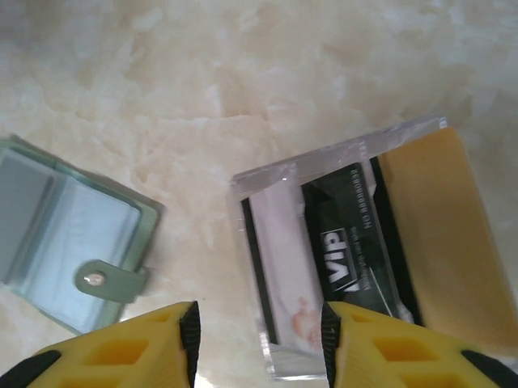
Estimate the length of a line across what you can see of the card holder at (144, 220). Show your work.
Real span ≈ 10.3 cm
Edges: (31, 303), (90, 173)
Span in pixels = √((90 − 31)² + (303 − 173)²) = 143 px
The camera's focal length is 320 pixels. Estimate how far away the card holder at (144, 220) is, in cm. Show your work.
Distance from the camera = focal length × real span ÷ span in pixels = 320 × 10.3 ÷ 143 = 23.0 cm
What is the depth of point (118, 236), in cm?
21.8
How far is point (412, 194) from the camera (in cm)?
13.4
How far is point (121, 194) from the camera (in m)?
0.227
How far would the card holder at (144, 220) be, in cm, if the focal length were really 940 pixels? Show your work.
Distance from the camera = focal length × real span ÷ span in pixels = 940 × 10.3 ÷ 143 = 67.7 cm
